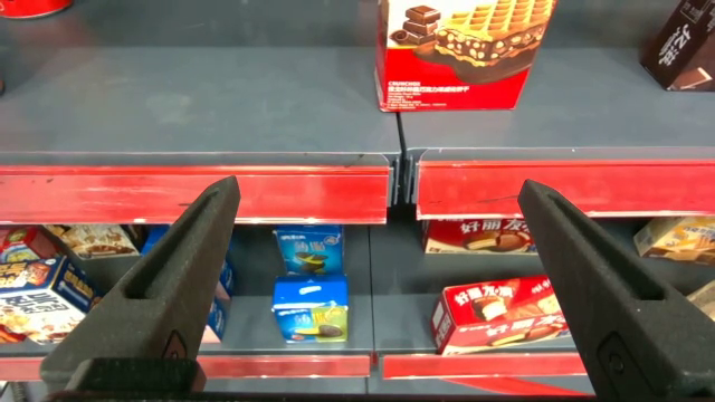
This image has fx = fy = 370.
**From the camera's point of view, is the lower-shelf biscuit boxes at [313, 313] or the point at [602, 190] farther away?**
the lower-shelf biscuit boxes at [313, 313]

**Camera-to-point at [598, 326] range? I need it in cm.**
roughly 8.3 centimeters

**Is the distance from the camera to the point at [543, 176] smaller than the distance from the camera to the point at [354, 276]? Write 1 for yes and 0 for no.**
1

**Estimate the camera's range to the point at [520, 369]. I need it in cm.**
roughly 54.8 centimeters

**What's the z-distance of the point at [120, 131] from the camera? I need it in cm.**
roughly 25.8 centimeters

